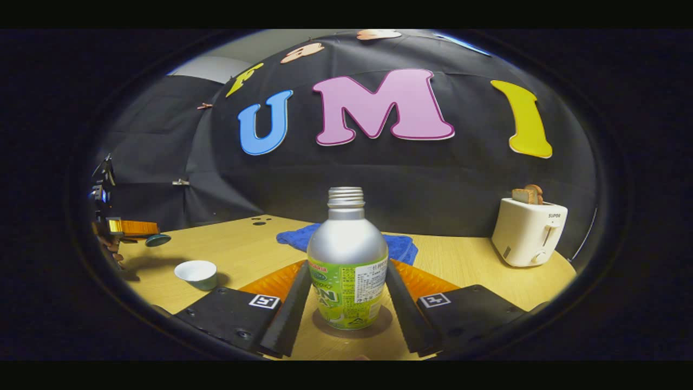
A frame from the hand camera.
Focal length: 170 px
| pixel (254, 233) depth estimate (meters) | 0.464 |
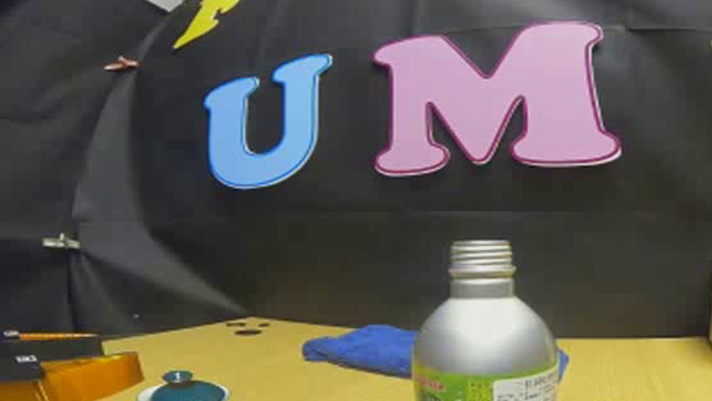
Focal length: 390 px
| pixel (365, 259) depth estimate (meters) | 0.593 |
